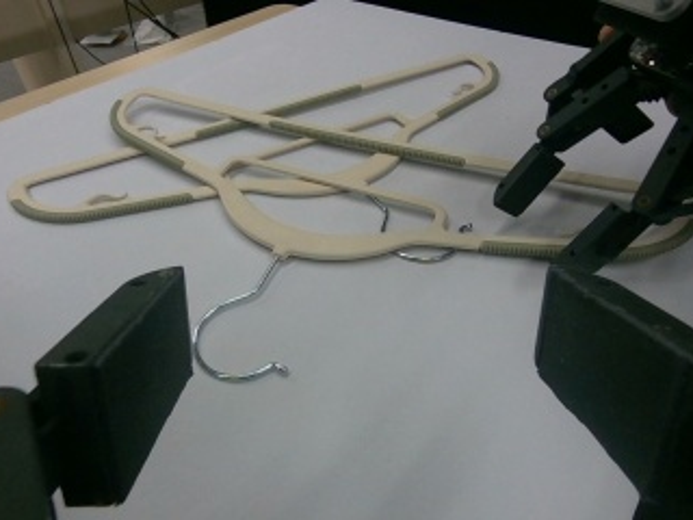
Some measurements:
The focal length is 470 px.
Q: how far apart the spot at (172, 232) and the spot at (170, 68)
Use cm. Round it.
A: 26 cm or so.
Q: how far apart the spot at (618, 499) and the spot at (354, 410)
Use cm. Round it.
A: 10 cm or so.
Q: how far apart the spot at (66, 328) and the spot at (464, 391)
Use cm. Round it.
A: 20 cm or so.
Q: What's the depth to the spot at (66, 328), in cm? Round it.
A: Estimated at 23 cm.
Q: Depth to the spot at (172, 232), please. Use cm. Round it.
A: 29 cm, roughly.
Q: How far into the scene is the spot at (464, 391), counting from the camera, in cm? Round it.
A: Roughly 21 cm.
